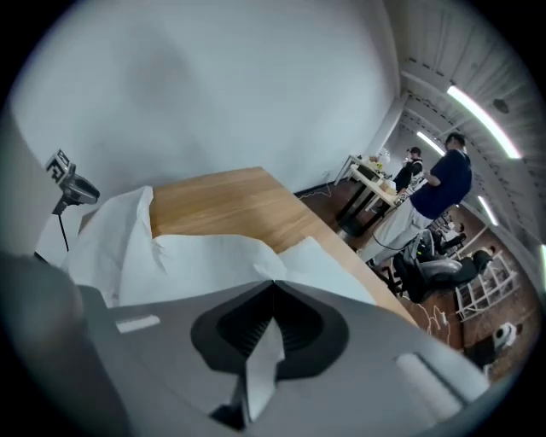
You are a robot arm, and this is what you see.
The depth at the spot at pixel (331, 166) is 211 cm.
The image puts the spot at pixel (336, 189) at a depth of 267 cm.
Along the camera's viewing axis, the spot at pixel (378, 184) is 132 cm out.
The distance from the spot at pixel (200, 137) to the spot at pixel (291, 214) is 69 cm.
